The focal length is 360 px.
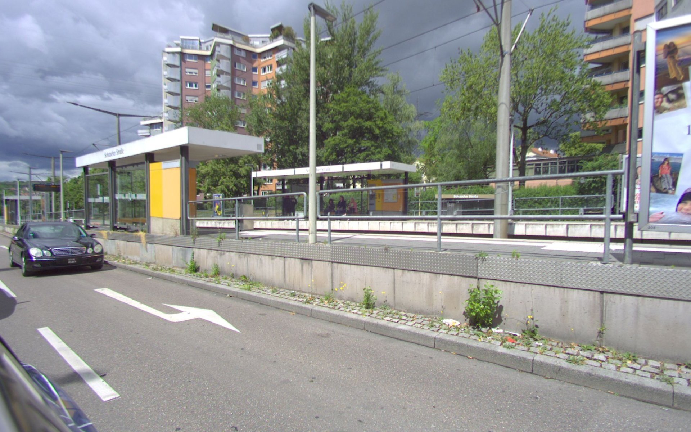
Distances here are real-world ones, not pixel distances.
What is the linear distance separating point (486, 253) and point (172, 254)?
833 centimetres

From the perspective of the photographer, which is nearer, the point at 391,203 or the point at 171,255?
the point at 171,255

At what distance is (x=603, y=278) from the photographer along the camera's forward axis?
3.45 m

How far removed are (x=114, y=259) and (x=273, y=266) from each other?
8.80 metres

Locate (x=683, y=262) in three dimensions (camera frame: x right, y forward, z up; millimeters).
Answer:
(3185, 3326, -434)

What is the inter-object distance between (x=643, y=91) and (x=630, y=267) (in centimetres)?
163

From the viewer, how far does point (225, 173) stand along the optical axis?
43.2 meters

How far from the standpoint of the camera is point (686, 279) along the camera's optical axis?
3.06 m

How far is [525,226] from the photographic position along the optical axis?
12.0 m

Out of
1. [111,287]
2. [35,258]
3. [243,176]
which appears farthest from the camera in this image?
[243,176]

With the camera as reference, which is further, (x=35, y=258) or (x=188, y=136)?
(x=35, y=258)

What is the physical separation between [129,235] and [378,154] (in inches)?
1173

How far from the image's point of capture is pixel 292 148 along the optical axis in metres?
51.6

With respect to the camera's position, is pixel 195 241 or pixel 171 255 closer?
pixel 195 241

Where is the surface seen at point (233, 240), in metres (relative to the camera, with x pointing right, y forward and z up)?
(-2.35, 7.94, -0.54)

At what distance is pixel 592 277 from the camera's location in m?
3.51

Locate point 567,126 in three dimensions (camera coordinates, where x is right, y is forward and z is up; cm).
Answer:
(1494, 2364, 564)

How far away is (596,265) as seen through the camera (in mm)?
3486

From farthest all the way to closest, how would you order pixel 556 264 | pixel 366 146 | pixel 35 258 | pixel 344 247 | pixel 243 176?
pixel 243 176
pixel 366 146
pixel 35 258
pixel 344 247
pixel 556 264

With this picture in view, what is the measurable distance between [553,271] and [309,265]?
3709mm

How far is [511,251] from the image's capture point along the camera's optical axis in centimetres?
469

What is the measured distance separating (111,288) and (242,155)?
16.7 feet

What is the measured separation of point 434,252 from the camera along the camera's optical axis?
458cm
